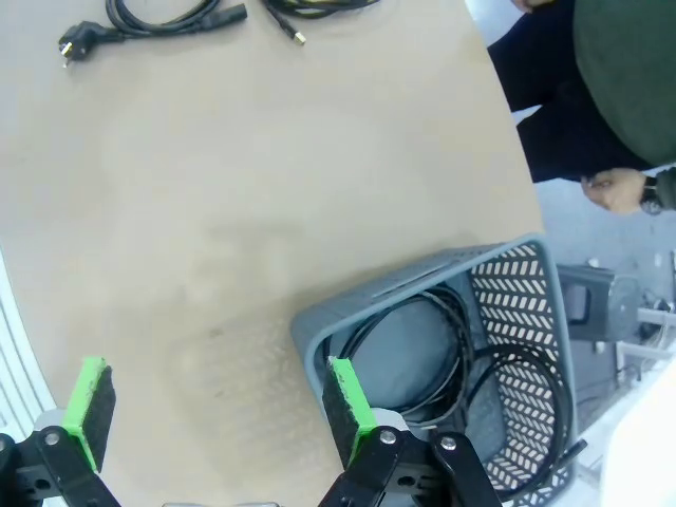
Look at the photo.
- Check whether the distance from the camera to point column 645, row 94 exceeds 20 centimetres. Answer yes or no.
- yes
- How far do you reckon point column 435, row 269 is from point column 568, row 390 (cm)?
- Roughly 18.5 centimetres.
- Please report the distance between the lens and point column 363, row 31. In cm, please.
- It's roughly 35.8 centimetres from the lens.
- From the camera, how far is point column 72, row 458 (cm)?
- Depth: 6.9 centimetres.
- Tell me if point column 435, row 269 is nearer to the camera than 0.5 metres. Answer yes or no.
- yes
